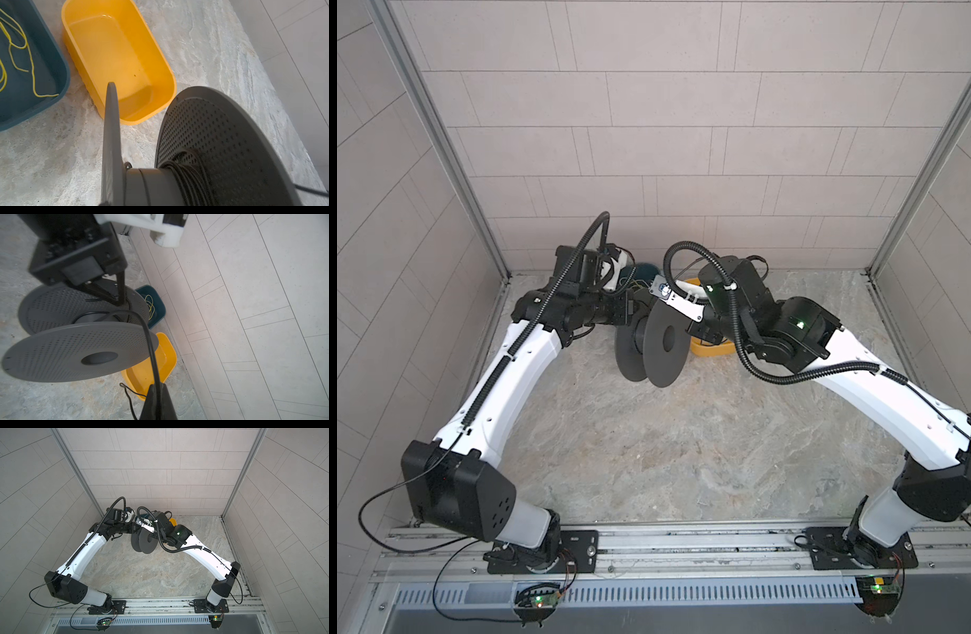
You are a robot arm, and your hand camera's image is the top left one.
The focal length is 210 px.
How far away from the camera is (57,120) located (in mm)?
339

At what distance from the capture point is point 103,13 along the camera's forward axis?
17.26 inches

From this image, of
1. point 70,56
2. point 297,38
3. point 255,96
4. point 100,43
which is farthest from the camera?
point 297,38

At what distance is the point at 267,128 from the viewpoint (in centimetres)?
67.1

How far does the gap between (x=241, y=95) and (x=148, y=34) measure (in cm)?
33.4

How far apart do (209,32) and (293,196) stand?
1.971ft

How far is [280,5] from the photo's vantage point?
2.424 feet

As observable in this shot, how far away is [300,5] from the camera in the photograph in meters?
0.711

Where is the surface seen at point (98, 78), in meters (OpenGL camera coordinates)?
(-0.133, 0.045, -0.401)

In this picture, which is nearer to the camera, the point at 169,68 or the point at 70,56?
the point at 70,56

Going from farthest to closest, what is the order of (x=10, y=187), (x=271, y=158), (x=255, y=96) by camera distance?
(x=255, y=96), (x=10, y=187), (x=271, y=158)

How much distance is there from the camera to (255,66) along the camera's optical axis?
0.726 m

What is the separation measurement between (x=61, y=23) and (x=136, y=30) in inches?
6.23

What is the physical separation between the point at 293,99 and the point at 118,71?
0.606m

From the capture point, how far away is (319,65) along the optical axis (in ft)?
2.376

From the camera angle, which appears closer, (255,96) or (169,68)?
(169,68)

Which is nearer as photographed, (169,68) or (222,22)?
(169,68)

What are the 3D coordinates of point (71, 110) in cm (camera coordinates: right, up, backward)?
(-17.0, -1.4, -35.8)

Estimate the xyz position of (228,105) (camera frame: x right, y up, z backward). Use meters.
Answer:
(0.033, -0.001, -0.130)

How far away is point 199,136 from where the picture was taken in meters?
0.149

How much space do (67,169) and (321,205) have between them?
0.693 meters

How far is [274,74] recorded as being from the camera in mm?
809
